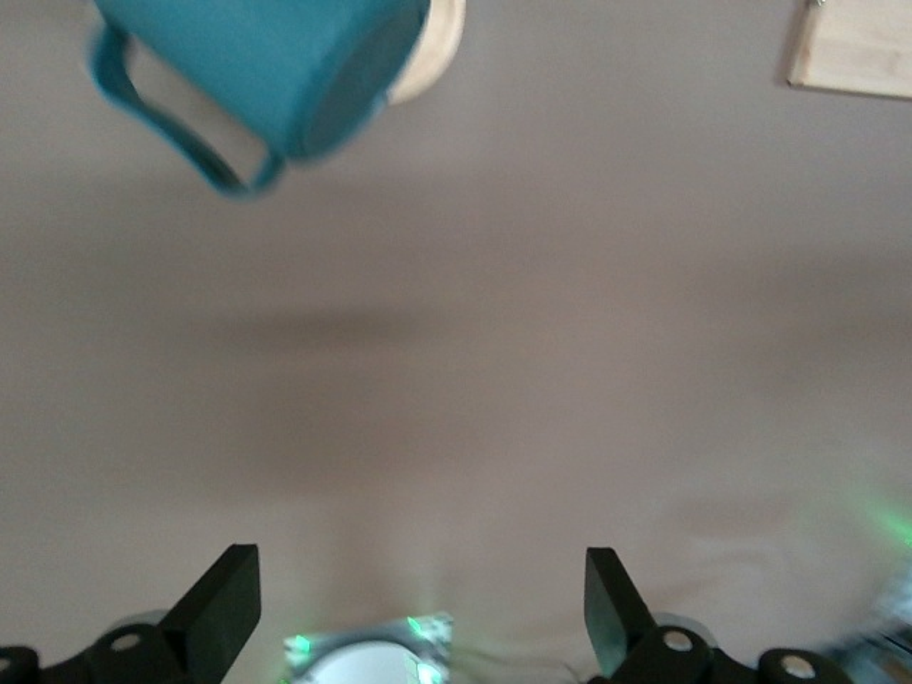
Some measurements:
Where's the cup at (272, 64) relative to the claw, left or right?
The cup at (272, 64)? left.

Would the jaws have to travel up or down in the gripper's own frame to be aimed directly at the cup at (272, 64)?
It's up in the gripper's frame.

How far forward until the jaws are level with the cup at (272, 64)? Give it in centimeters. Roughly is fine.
3 centimeters in the pointing direction.

